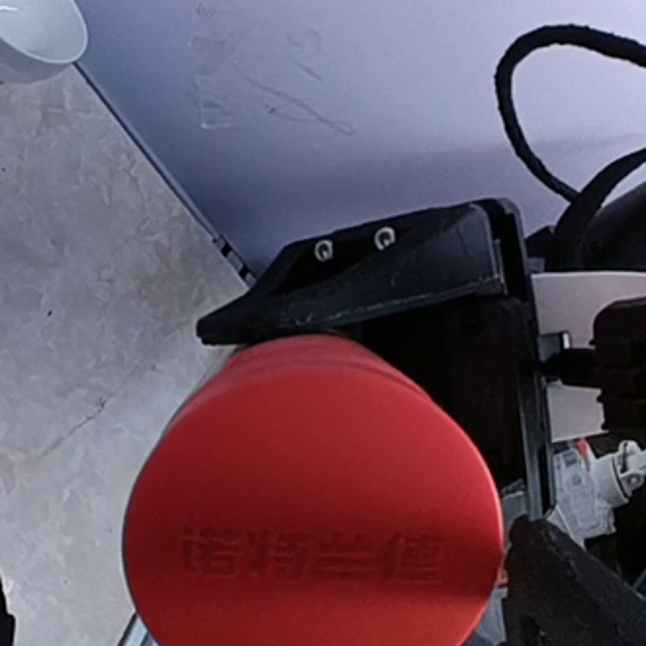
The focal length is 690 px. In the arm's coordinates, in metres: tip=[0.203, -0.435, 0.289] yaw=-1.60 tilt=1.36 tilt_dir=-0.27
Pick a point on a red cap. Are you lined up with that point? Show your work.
Red cap: at (312, 529)
Where the gripper would land, going straight down: (255, 568)
Error right in the picture ≈ -0.009 m, after correcting for the viewing angle (in raw pixels, the point is right of the landing spot)
Error up in the picture ≈ 0.000 m
Picture right, in the arm's axes = (cos(yaw), sin(yaw)) = (cos(-1.60), sin(-1.60)) = (-0.029, -1.000)
Picture up, in the arm's axes = (-sin(yaw), cos(yaw)) = (1.000, -0.029)
Move = error right × picture right + error up × picture up = -0.009 × (-0.029, -1.000) + 0.000 × (1.000, -0.029) = (0.000, 0.009) m
Goal = tip + move = (0.203, -0.435) + (0.000, 0.009) = (0.203, -0.426) m
Distance to move = √(0.000² + 0.009²) = 0.009 m
Lined up (within 0.02 m)? 0.009 < 0.02, so yes
